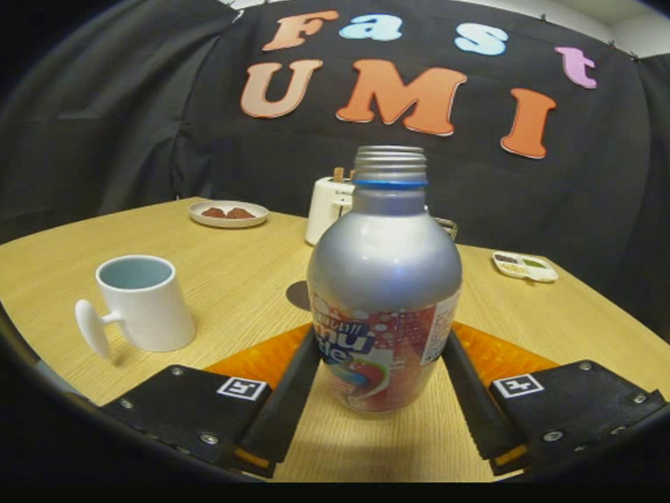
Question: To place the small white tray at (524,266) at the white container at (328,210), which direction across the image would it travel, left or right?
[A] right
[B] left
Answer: [B] left

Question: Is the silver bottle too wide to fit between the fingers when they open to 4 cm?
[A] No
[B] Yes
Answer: [B] Yes

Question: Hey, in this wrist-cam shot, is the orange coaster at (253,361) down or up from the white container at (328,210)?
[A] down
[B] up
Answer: [A] down

